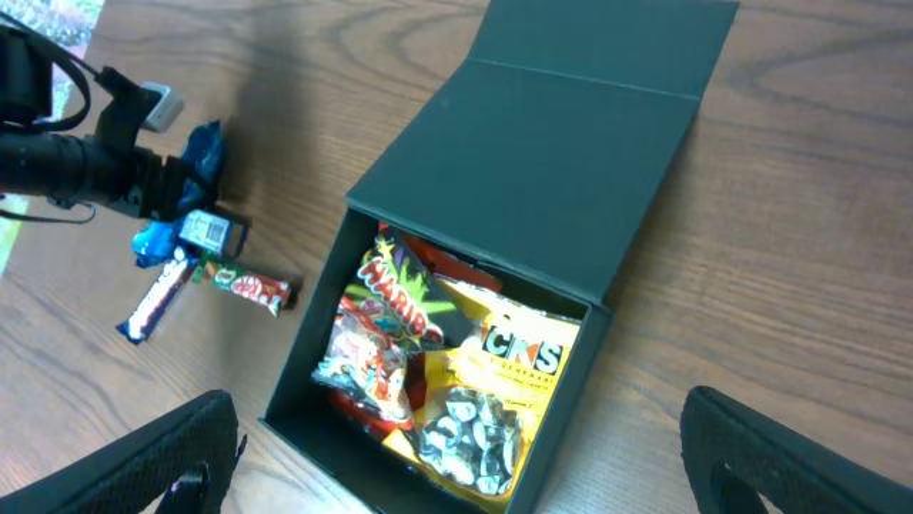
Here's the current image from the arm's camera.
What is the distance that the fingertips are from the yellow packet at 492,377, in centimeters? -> Distance is 23.0 cm.
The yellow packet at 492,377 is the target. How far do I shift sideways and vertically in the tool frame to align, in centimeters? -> Move 2.7 cm to the right and 13.7 cm down.
